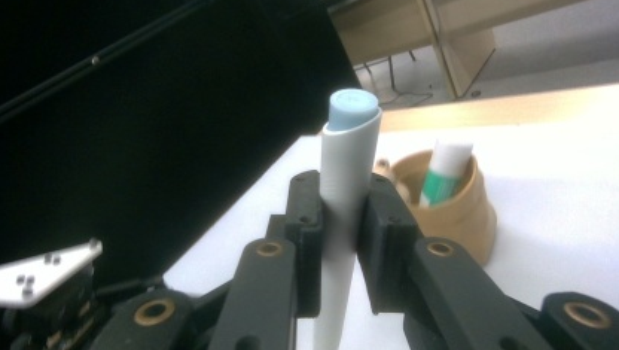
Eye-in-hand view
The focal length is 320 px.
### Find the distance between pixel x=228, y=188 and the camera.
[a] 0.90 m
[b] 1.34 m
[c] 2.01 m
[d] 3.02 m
b

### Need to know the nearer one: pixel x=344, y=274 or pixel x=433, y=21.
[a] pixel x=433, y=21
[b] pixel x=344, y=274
b

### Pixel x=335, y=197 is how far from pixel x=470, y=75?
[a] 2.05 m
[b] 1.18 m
a

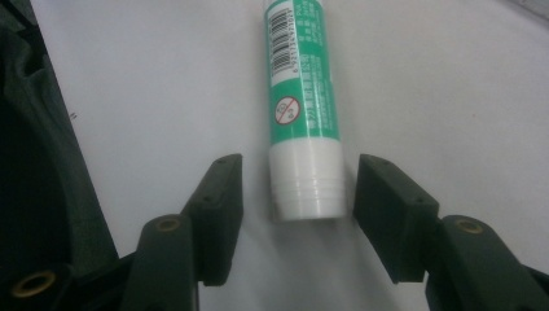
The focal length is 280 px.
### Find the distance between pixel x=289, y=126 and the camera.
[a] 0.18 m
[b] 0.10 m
b

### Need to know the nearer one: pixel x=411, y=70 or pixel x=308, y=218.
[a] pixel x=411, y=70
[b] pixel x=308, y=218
b

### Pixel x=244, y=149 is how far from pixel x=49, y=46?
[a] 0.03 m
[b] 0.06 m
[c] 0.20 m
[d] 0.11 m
d

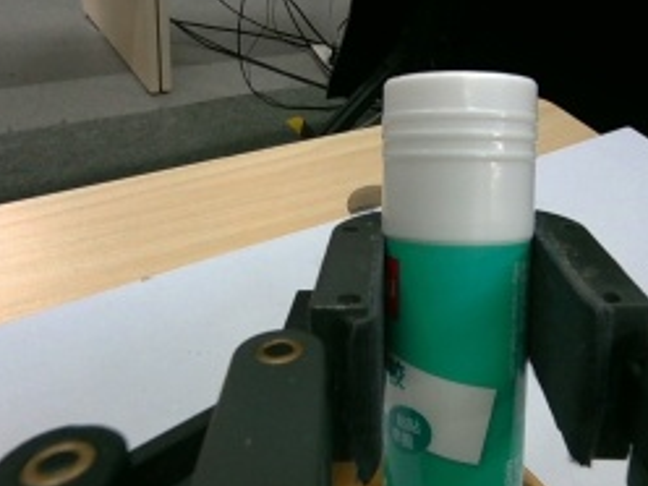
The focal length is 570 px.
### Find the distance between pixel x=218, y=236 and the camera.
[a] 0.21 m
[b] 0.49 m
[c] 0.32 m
c

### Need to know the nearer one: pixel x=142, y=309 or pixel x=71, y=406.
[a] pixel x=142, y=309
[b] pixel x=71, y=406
b

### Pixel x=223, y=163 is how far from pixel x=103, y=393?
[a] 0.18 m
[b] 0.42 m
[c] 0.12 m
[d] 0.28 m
a

